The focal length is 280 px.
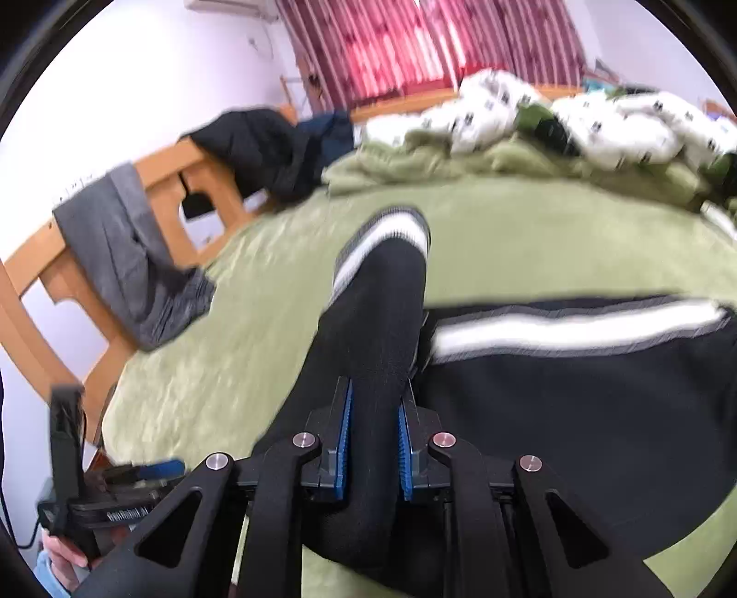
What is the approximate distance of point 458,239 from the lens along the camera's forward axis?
42.7 centimetres

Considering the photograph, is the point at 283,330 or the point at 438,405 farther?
the point at 283,330

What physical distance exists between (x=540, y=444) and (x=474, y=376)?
7.8 cm

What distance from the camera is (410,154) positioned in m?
0.666

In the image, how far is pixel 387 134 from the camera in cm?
73.0

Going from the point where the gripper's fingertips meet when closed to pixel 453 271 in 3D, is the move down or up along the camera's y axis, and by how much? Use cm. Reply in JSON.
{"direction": "up", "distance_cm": 9.3}

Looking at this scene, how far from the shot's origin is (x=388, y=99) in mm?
1749

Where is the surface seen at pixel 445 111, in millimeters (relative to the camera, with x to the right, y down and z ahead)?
(187, -525, 583)

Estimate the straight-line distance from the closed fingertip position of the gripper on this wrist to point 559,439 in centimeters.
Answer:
14.0

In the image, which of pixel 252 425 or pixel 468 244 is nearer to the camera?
pixel 252 425

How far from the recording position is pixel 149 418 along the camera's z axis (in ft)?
0.965

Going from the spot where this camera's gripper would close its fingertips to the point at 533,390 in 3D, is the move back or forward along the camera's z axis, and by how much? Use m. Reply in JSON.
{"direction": "forward", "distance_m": 0.054}

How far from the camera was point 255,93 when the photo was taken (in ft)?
4.875

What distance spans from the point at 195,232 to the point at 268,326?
50.8 centimetres

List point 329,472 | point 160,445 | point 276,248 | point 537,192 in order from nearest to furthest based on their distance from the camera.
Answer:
point 329,472
point 160,445
point 537,192
point 276,248

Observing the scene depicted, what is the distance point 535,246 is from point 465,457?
0.385 meters

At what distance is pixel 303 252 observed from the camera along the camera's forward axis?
21.96 inches

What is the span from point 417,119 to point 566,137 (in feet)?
1.273

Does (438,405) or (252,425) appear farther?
(252,425)

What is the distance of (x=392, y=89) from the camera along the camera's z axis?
5.576 ft

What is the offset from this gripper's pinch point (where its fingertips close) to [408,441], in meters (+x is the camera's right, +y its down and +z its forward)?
(0.009, 0.001, -0.053)

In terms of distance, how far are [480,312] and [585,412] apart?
13.7 cm

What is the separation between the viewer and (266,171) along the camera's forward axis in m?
0.757

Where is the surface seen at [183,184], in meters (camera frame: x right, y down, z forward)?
(-0.527, -0.358, 0.597)

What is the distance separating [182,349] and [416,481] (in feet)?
1.612

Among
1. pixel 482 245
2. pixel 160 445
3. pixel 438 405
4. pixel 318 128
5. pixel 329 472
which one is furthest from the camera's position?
pixel 318 128

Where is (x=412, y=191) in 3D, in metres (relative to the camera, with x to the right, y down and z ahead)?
(0.100, -0.313, 0.673)
